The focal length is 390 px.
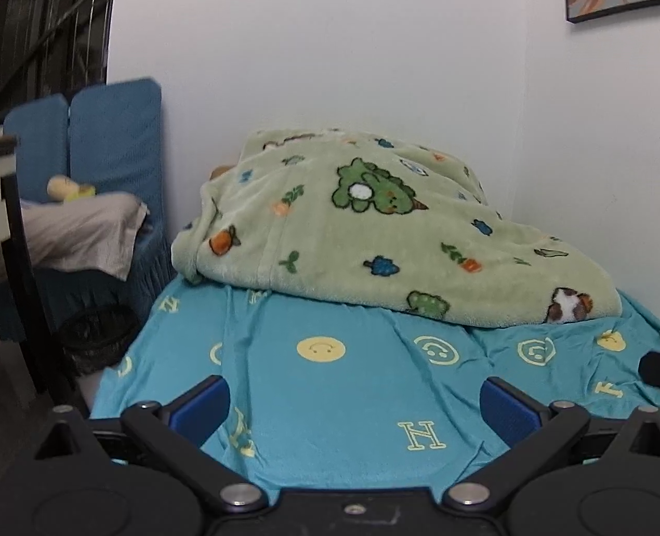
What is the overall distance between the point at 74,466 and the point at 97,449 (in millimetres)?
11

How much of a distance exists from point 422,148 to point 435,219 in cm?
47.6

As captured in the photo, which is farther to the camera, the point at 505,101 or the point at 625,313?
the point at 505,101

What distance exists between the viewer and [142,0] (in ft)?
3.135

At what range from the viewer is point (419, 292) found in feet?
2.011

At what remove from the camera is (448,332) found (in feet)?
1.874

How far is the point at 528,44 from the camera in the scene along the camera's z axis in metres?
1.057

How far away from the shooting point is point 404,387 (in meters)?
0.435

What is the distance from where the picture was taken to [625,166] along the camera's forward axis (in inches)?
28.12

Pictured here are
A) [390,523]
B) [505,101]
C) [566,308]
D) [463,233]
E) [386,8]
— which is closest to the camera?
[390,523]

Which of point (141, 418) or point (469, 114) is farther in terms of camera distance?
point (469, 114)

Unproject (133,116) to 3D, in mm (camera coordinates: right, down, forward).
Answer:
(-619, -480, 1032)

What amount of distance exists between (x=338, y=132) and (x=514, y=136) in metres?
0.652

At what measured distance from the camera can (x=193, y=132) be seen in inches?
44.68

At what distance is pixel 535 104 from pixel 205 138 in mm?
1089

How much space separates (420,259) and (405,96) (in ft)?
2.399

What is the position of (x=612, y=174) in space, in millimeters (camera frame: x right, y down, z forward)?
(705, -249, 764)

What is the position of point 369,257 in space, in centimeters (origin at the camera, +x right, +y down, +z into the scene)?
(6.8, -1.7, 65.6)

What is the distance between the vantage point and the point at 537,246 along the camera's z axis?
751 mm

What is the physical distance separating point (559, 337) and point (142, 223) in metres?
1.043

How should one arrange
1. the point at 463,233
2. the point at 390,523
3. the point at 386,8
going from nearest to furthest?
the point at 390,523, the point at 463,233, the point at 386,8

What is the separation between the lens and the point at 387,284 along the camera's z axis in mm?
624

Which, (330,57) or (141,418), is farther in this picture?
(330,57)
